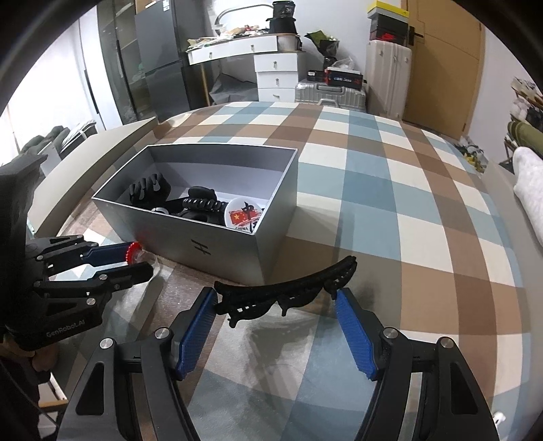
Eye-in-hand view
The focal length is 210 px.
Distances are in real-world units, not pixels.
The straight-line distance between the point at [192, 340] and the point at [280, 281] is 9 centimeters.
The camera's distance to the point at [362, 199] comes out to 22 centimeters.
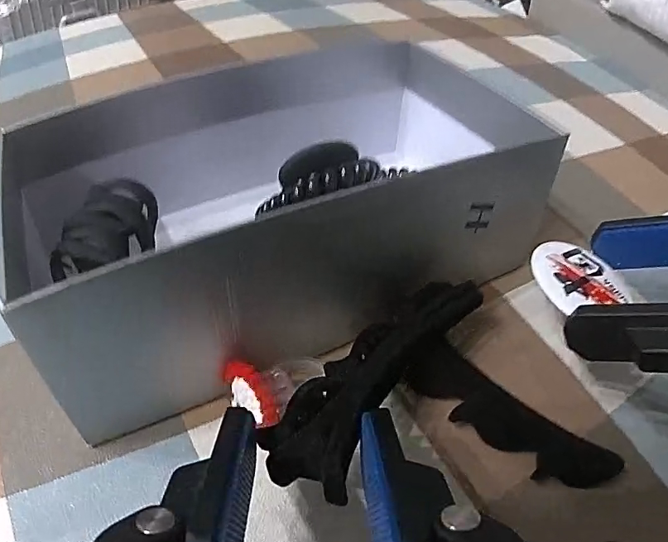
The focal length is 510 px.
The straight-line distance between the point at [451, 78] and the point at [14, 158] is 18 centimeters.
The camera's distance to the point at [617, 371] comes out to 17 centimeters.
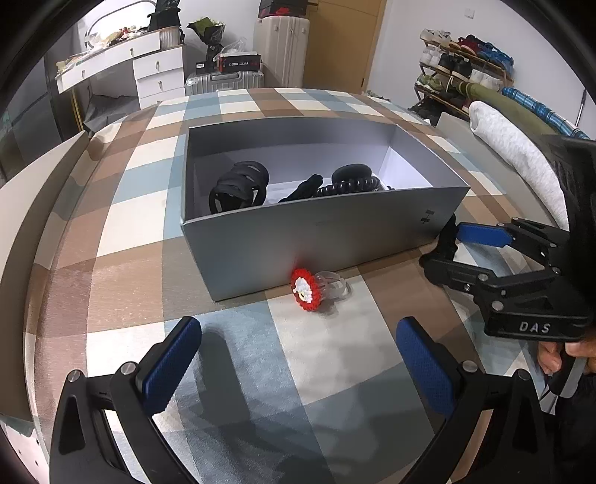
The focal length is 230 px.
The straight-line distance between the point at [404, 175] and the point at [213, 151] is 17 centimeters.
The camera's distance to the point at [336, 95] comes out to 44 centimeters.
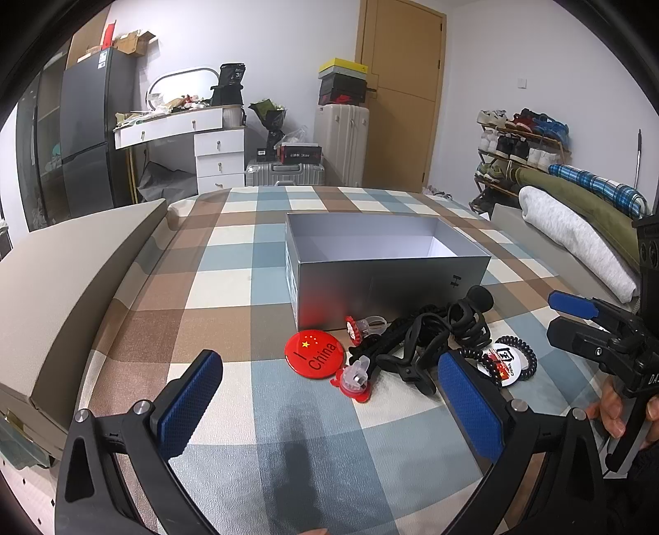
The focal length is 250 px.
The straight-line distance between the point at [394, 352] and the point at [399, 96] is 242 centimeters.
The camera's distance to the point at [343, 163] comes out to 161 centimeters.
